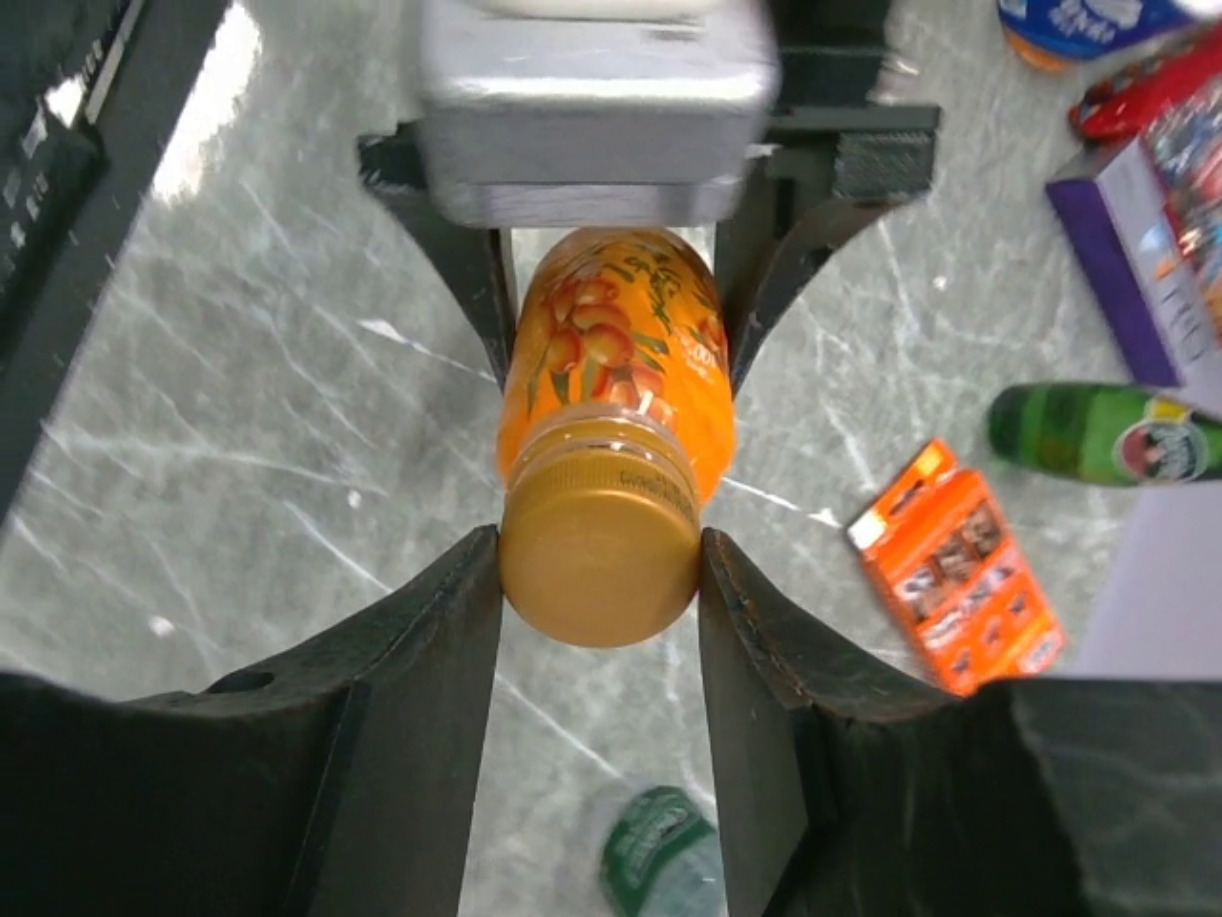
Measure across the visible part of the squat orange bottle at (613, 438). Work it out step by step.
Actual size ~ 5.6 cm
Endpoints: (499, 438), (734, 438)
Apparent size = 734 - 499 = 235 px
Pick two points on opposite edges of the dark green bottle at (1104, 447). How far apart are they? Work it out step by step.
Actual size ~ 6.3 cm
Endpoints: (1104, 384), (1104, 484)
Apparent size = 484 - 384 = 100 px
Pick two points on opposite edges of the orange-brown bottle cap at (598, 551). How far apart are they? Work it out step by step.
Actual size ~ 3.8 cm
Endpoints: (594, 646), (603, 450)
Apparent size = sqrt((603 - 594)**2 + (646 - 450)**2) = 196 px
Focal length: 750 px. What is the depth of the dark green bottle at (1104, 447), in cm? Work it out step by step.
Distance from the camera = focal length * actual size / apparent size = 750 * 6.3 / 100 = 47.2 cm
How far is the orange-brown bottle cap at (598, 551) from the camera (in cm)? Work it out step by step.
Distance from the camera = focal length * actual size / apparent size = 750 * 3.8 / 196 = 14.5 cm
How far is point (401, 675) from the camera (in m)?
0.079
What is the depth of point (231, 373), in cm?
35.7
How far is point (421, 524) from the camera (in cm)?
40.0
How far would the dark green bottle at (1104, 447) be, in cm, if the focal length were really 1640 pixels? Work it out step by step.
Distance from the camera = focal length * actual size / apparent size = 1640 * 6.3 / 100 = 103.3 cm
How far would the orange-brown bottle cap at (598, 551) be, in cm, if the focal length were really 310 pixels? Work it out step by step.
Distance from the camera = focal length * actual size / apparent size = 310 * 3.8 / 196 = 6.0 cm
